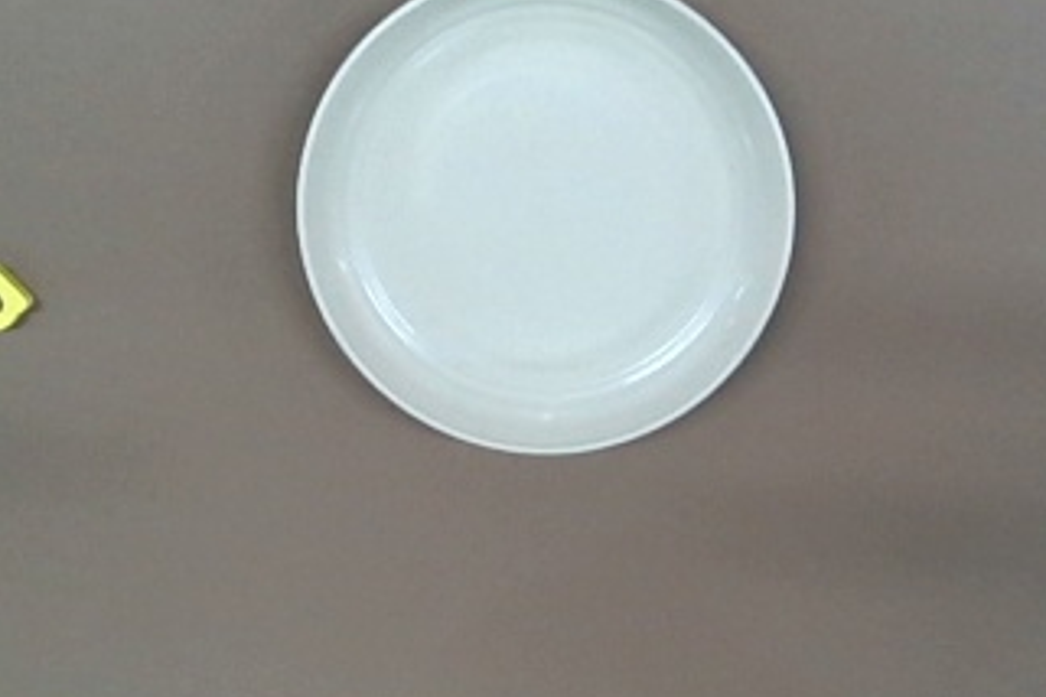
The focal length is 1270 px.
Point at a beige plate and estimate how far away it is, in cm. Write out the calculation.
Pixel: (545, 210)
Opposite edges: (298, 208), (796, 208)
Span in the image = 796 - 298 = 498 px
True span ~ 19.9 cm
Distance = focal length * true span / span in the image = 1270 * 19.9 / 498 = 50.7 cm
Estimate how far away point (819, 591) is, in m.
0.581
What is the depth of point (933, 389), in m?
0.552
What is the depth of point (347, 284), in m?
0.521
